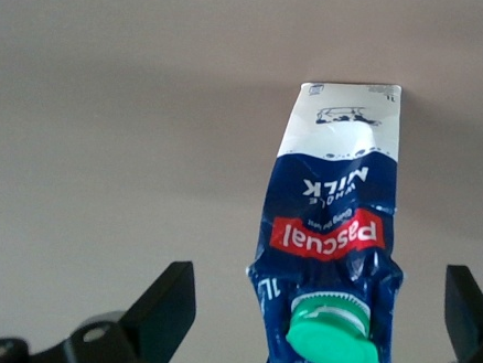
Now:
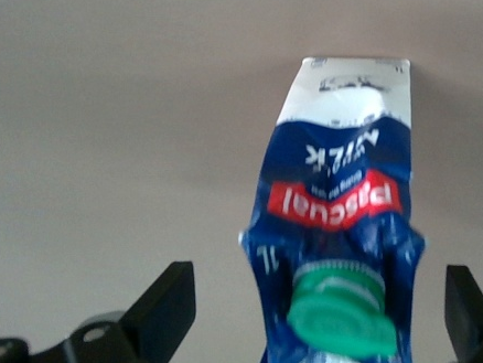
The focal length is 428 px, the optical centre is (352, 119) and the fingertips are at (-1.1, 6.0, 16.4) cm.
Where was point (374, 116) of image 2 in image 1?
[364, 151]
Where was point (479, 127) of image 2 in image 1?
[465, 146]
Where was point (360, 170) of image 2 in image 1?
[350, 207]
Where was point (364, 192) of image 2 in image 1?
[353, 228]
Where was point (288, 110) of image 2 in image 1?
[288, 142]
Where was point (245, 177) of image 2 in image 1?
[247, 190]
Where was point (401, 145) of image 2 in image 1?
[388, 180]
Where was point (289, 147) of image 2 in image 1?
[289, 180]
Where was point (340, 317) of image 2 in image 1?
[331, 339]
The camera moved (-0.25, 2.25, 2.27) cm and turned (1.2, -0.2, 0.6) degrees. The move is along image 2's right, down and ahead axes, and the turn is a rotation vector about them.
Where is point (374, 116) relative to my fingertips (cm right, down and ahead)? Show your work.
Same point in image 1: (364, 151)
Lens distortion: small
Corrected for the turn = (364, 151) rotated by (-1.2, 0.2, -0.6) degrees = (366, 160)
Disparity in y = 160 - 116 = 44 px
Pixels from centre = 160 - 119 = 41 px
Depth = (focal length × move down - pixels from centre × move ahead) / disparity = (428 × 2.25 - 41 × 2.27) / 44 = (963 - 93.07) / 44 = 869.93 / 44 = 19.8 cm
Right of the camera = (x - centre x) × depth / focal length = (374 - 352) × 19.8 / 428 = 1.0 cm
Down from the camera = (y - centre y) × depth / focal length = (116 - 119) × 19.8 / 428 = -0.1 cm
Offset = (right, down, depth) - fingertips = (1.0, -0.1, 19.8) - (-1.1, 6.0, 16.4) = (2.1, -6.1, 3.4) cm
Between the fingers? no
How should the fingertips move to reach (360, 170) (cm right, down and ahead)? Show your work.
Same point in image 1: (350, 207)
Lens distortion: small
Corrected for the turn = (350, 207) rotated by (-1.2, 0.2, -0.6) degrees = (352, 216)
Disparity in y = 216 - 170 = 46 px
Pixels from centre = 216 - 119 = 97 px
Depth = (focal length × move down - pixels from centre × move ahead) / disparity = (428 × 2.25 - 97 × 2.27) / 46 = (963 - 220.19) / 46 = 742.81 / 46 = 16.1 cm
Right of the camera = (x - centre x) × depth / focal length = (360 - 352) × 16.1 / 428 = 0.3 cm
Down from the camera = (y - centre y) × depth / focal length = (170 - 119) × 16.1 / 428 = 1.9 cm
Offset = (right, down, depth) - fingertips = (0.3, 1.9, 16.1) - (-1.1, 6.0, 16.4) = (1.4, -4.1, -0.3) cm
Between the fingers? no
